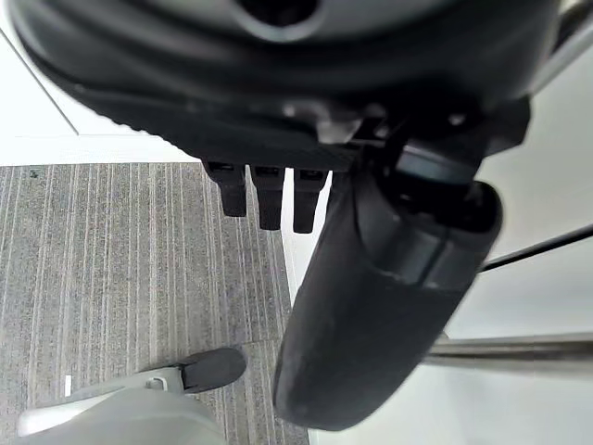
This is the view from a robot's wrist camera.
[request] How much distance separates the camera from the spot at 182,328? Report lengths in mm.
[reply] It's 582 mm away.
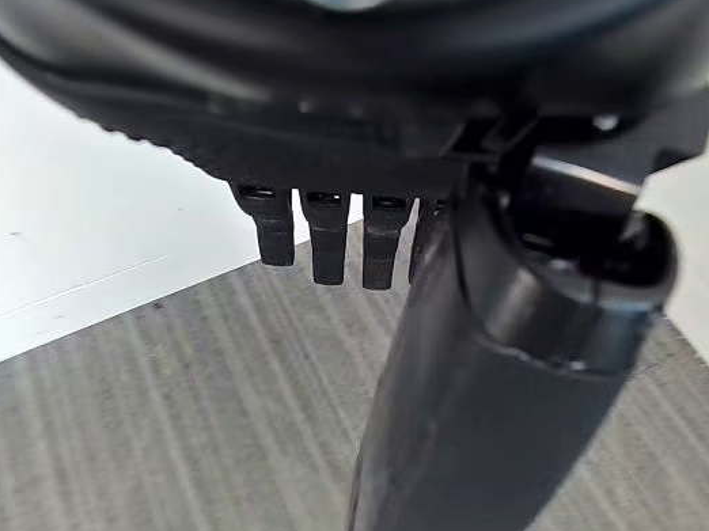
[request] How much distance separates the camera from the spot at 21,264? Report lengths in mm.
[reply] It's 518 mm away.
